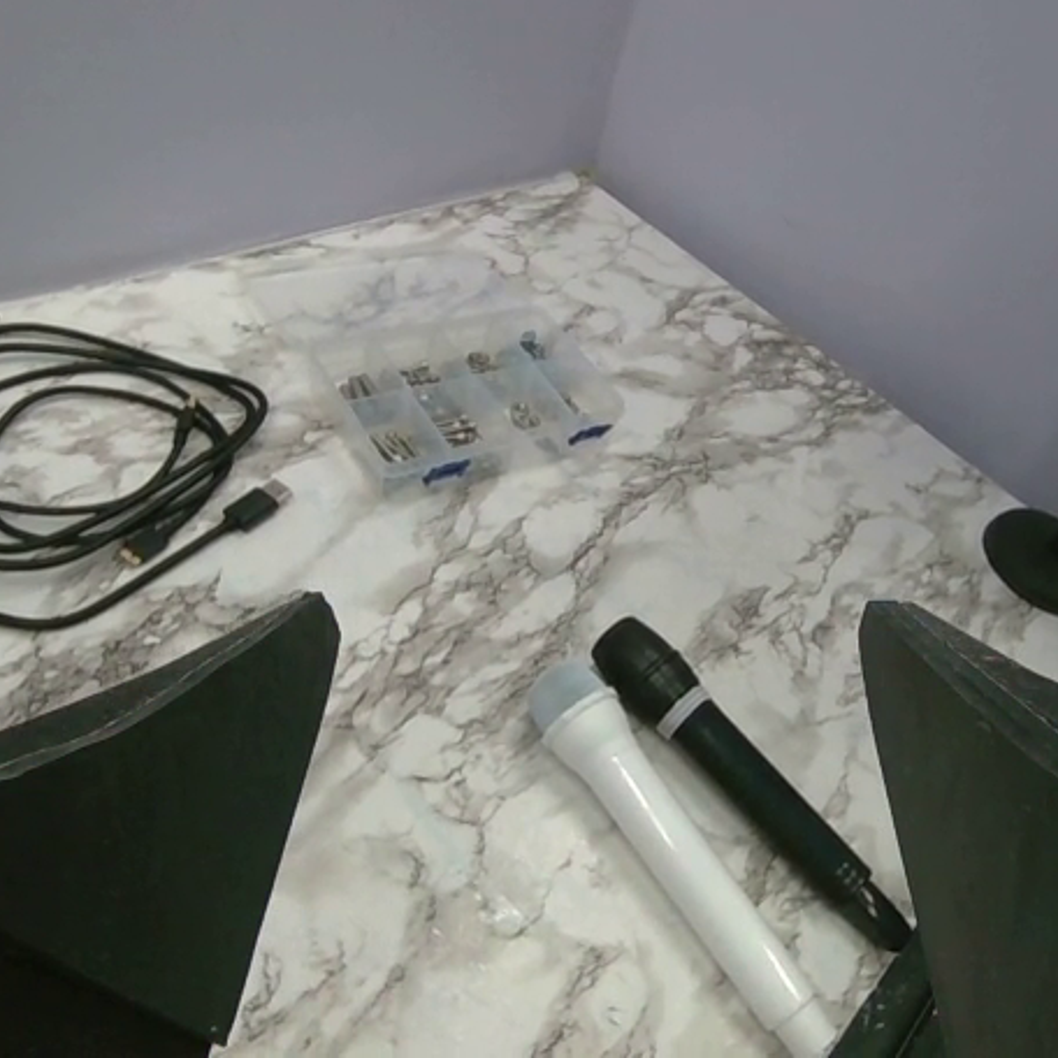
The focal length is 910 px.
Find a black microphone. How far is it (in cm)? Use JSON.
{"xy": [648, 674], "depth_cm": 52.6}
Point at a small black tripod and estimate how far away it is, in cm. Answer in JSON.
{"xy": [1040, 553], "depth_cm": 75.5}
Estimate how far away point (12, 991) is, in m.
0.073
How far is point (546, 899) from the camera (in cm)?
46.3
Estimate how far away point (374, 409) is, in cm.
64.8
